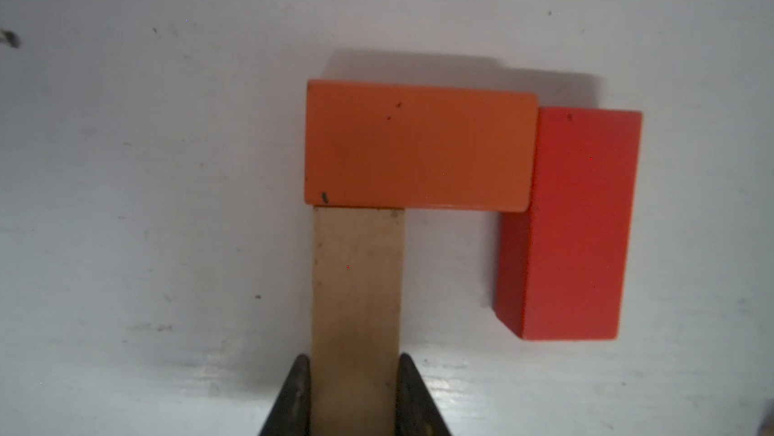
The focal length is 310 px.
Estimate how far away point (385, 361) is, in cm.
8.4
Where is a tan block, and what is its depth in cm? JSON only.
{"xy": [358, 288], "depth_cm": 8.2}
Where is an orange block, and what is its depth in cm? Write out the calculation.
Location: (419, 145)
Endpoints: (305, 142), (534, 154)
Span in the image = sqrt((534 - 305)**2 + (154 - 142)**2) = 229 px
Physical span ~ 5.9 cm
Depth = focal length * physical span / span in the image = 310 * 5.9 / 229 = 8.0 cm
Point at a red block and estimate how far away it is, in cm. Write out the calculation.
Location: (569, 227)
Endpoints: (551, 340), (577, 108)
Span in the image = sqrt((577 - 551)**2 + (340 - 108)**2) = 233 px
Physical span ~ 5.9 cm
Depth = focal length * physical span / span in the image = 310 * 5.9 / 233 = 7.8 cm
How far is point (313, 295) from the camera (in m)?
0.082
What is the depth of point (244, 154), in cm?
9.0
